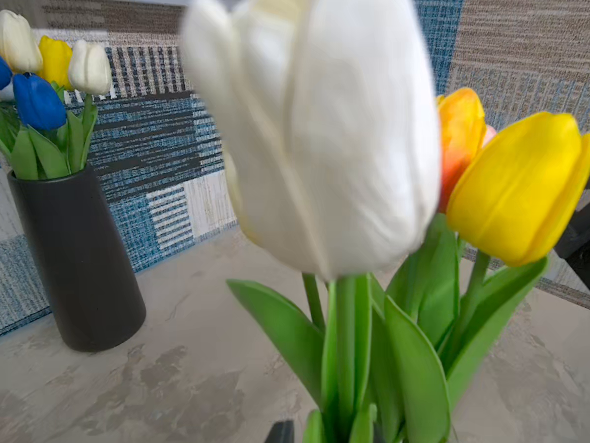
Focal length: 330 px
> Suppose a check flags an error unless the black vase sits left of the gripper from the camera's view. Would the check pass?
Yes.
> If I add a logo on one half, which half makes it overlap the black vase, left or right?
Left.
